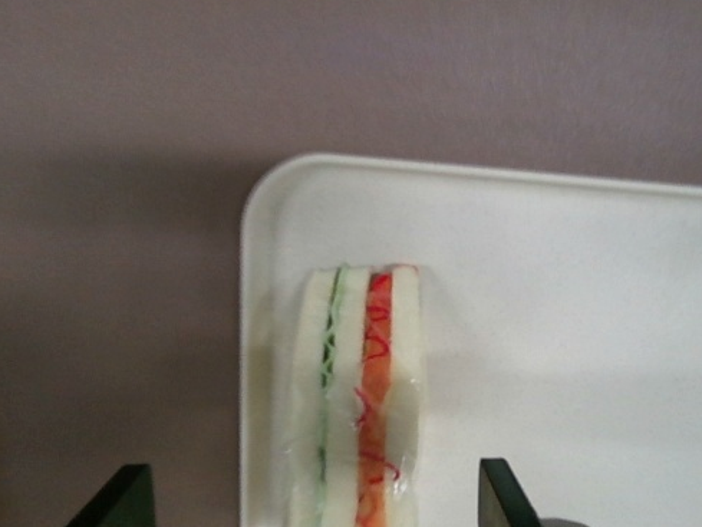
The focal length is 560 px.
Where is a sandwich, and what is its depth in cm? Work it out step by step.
Pixel: (356, 435)
Opposite edges: (295, 442), (418, 442)
Apparent size = 418 - 295 = 123 px
Physical size ≈ 4.6 cm
Distance from the camera = focal length · physical size / apparent size = 560 · 4.6 / 123 = 20.9 cm
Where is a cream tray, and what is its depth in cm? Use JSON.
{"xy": [616, 306], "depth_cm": 25.0}
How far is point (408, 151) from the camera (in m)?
0.235
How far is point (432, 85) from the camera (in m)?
0.228
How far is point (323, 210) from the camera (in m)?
0.240
